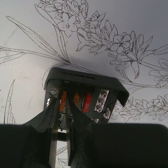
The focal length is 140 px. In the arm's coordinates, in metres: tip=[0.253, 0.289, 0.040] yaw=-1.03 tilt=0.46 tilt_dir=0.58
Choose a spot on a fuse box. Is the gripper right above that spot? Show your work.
Fuse box: at (84, 77)
Spot straight below the gripper: (59, 101)
Gap right in the image ≈ 0.028 m
Gap up in the image ≈ 0.023 m
Image right, in the arm's axes = (cos(yaw), sin(yaw)) = (cos(-1.03), sin(-1.03)) = (0.515, -0.857)
Image up, in the arm's axes = (-sin(yaw), cos(yaw)) = (0.857, 0.515)
Move = gap right × image right + gap up × image up = 0.028 × (0.515, -0.857) + 0.023 × (0.857, 0.515) = (0.034, -0.012) m
Goal = tip + move = (0.253, 0.289) + (0.034, -0.012) = (0.287, 0.277) m
Distance to move = √(0.034² + (-0.012)²) = 0.036 m
Lined up (within 0.02 m)? 0.036 ≥ 0.02, so no
